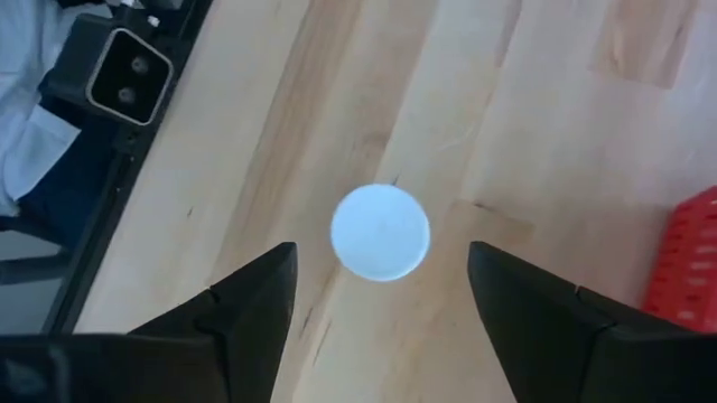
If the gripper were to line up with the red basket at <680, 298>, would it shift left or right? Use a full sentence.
Measured against the claw, the red basket at <680, 298> lies right.

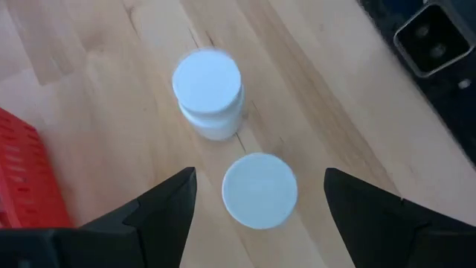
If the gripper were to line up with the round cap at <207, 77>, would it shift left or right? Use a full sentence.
Measured against the claw, the round cap at <207, 77> lies left.

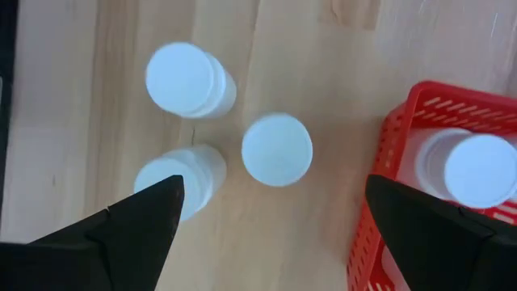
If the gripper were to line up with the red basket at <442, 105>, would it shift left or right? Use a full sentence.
Measured against the claw, the red basket at <442, 105> lies right.

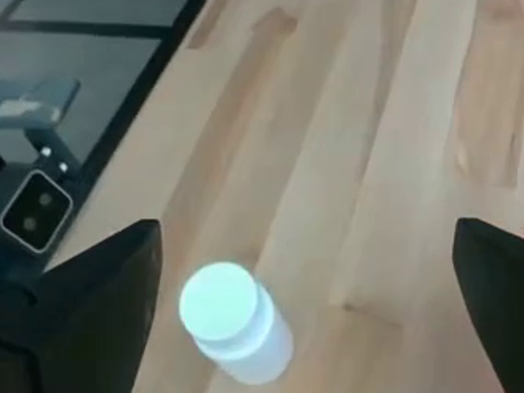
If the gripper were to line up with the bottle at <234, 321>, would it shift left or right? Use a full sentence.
Measured against the claw, the bottle at <234, 321> lies left.

